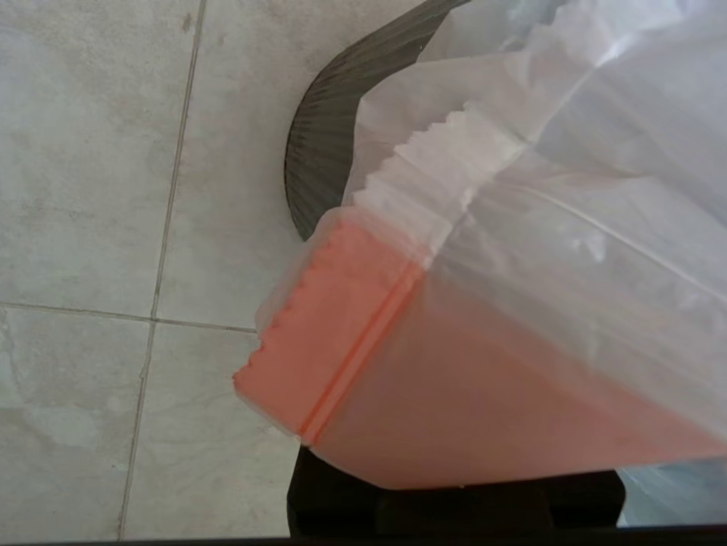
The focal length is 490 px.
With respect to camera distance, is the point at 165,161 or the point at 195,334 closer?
the point at 165,161

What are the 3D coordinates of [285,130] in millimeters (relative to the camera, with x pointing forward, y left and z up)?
(336, 53, 97)

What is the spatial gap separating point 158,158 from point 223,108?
0.052 m

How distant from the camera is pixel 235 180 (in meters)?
0.336

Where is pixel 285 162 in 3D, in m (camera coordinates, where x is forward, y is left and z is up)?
(0.342, 0.054, 0.076)

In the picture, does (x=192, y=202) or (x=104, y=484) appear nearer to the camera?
(x=192, y=202)

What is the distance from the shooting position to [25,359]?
0.329 metres

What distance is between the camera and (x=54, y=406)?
0.344 meters

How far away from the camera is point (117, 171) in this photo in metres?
0.313

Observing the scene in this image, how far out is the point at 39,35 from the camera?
280 mm

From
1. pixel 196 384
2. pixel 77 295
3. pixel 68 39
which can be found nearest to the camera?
pixel 68 39

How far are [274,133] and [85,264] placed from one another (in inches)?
5.92

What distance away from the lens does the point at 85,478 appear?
1.201 feet

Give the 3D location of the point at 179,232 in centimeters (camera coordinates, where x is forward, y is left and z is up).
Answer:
(33.5, 12.4, 2.7)

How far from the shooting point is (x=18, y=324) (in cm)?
32.2

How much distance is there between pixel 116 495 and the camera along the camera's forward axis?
1.235 ft

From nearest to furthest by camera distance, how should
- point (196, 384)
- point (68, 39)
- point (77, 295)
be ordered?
point (68, 39) < point (77, 295) < point (196, 384)

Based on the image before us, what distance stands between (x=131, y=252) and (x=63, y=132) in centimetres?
8.2

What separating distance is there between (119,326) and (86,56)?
0.171 metres

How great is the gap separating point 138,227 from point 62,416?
5.83 inches

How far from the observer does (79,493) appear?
0.367m

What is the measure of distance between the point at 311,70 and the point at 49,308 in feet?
0.766

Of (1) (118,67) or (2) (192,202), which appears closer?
(1) (118,67)
